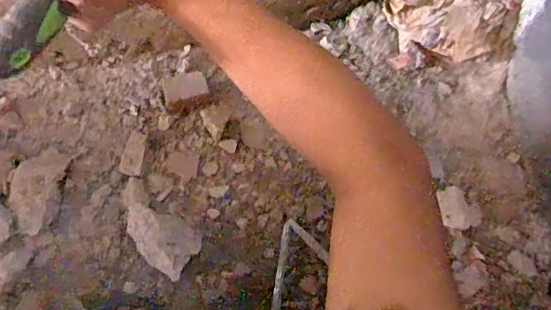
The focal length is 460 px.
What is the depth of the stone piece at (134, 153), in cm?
69.8
